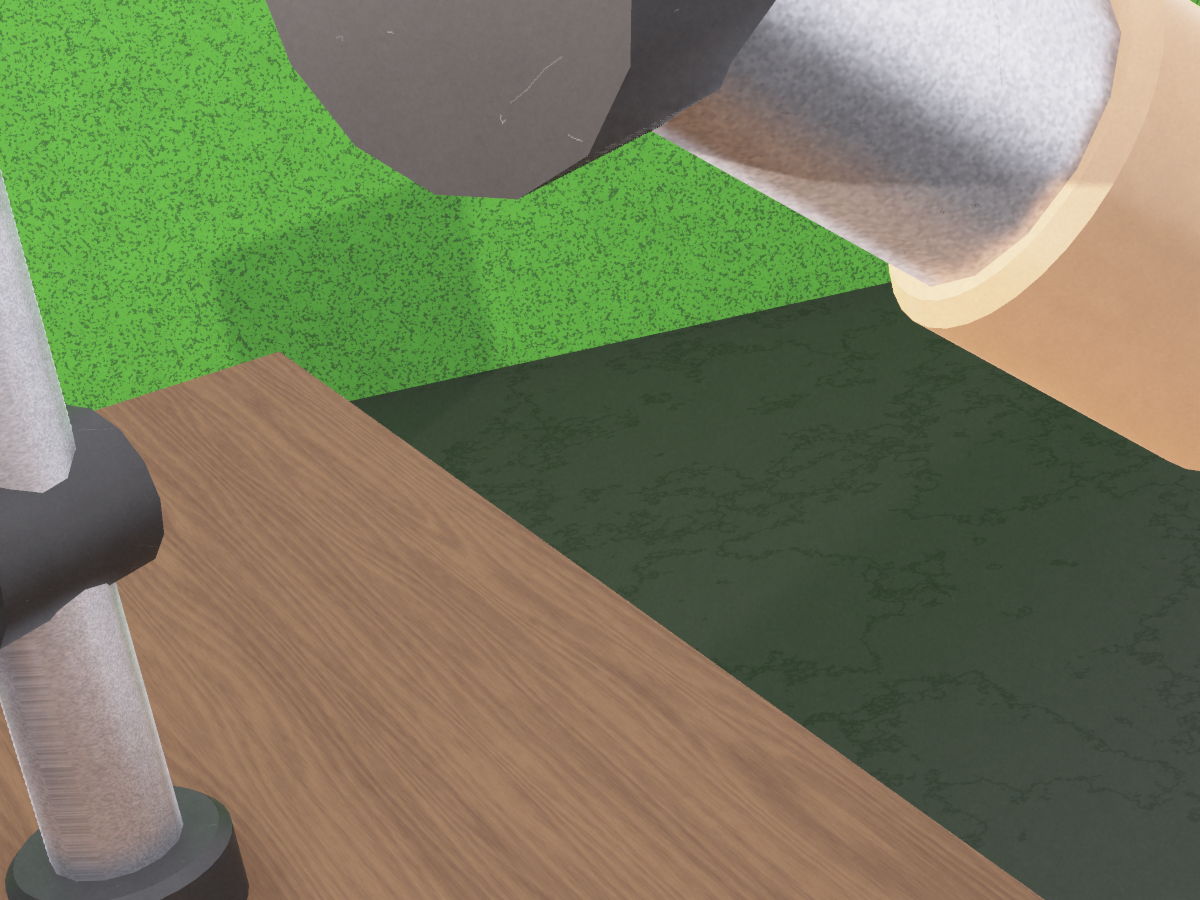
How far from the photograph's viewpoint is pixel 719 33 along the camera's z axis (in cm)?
27.0

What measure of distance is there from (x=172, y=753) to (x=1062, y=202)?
0.692 metres

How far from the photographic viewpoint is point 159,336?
11.290 ft

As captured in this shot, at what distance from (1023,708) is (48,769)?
5.643 feet

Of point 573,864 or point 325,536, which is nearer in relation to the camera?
point 573,864

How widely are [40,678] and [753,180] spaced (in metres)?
0.501

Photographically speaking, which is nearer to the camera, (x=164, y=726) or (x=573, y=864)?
(x=573, y=864)

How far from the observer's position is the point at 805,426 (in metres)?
3.138

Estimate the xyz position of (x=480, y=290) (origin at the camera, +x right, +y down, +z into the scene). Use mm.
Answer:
(-191, -255, 3510)

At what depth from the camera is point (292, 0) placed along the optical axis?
0.286 m

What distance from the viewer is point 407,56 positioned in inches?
10.90

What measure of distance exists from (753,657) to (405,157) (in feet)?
7.495

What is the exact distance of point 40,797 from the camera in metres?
0.767

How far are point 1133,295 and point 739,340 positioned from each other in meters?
3.207

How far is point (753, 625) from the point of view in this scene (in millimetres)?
2615

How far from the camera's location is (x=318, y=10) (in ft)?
0.930

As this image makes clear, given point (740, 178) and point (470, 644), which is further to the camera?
point (470, 644)

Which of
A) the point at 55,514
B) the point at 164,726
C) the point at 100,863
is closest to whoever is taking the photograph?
the point at 55,514

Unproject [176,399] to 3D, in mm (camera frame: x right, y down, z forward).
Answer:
(-256, -31, 1326)

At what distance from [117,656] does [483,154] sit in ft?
1.689

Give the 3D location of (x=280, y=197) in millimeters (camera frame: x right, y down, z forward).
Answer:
(-495, -391, 3397)

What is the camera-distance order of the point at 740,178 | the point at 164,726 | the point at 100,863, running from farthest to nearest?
the point at 164,726 → the point at 100,863 → the point at 740,178

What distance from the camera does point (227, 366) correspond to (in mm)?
3479
